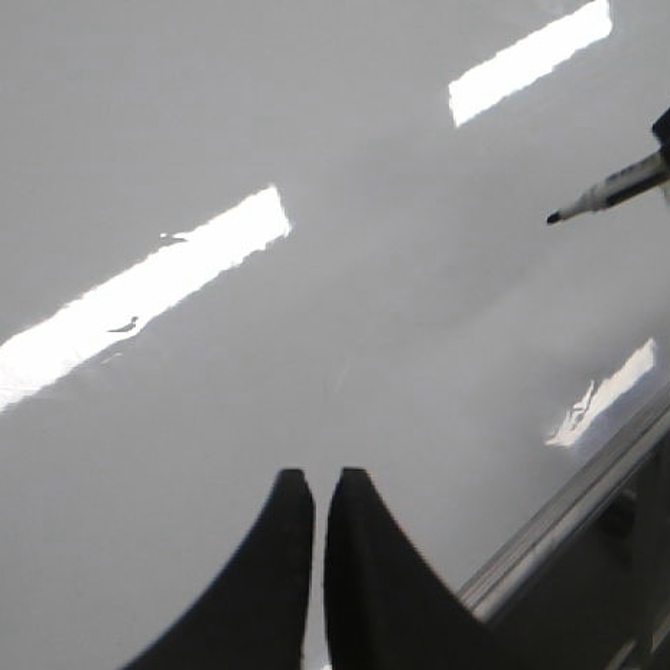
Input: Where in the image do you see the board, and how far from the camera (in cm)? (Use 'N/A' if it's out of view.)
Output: (x=290, y=363), 40.0 cm
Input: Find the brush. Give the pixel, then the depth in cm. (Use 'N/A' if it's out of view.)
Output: N/A
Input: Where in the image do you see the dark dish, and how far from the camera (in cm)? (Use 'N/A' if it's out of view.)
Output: N/A
